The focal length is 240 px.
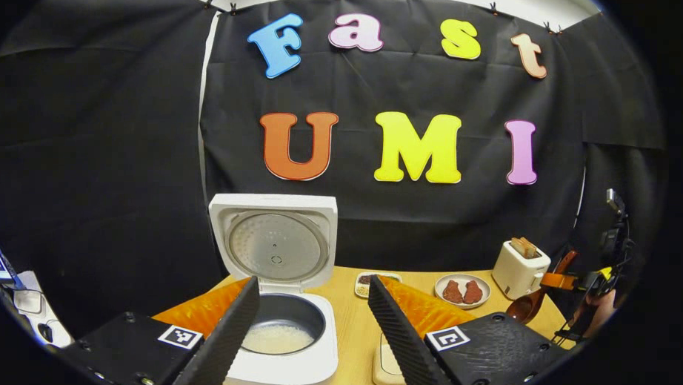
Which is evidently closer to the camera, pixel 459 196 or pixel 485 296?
pixel 485 296

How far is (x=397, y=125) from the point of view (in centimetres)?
82.4

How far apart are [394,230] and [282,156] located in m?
0.544

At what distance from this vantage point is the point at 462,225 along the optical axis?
0.841 metres

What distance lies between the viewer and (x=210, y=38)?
75.7cm

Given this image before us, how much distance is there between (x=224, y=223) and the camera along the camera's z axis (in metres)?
0.381

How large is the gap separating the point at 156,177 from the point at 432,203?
3.479 ft

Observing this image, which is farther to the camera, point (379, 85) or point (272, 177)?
point (272, 177)

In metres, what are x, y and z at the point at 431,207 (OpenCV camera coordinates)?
(0.345, 0.068, 0.860)

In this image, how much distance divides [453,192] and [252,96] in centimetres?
91.8

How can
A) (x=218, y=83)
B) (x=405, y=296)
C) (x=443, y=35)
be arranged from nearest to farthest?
1. (x=405, y=296)
2. (x=443, y=35)
3. (x=218, y=83)

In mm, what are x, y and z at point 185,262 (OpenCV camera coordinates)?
(-679, 371, 841)

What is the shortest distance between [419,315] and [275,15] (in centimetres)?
121.0

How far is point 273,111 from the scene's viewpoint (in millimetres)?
861

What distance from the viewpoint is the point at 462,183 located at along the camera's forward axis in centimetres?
82.5

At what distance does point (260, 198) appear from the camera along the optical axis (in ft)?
1.221

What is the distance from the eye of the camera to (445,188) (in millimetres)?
844
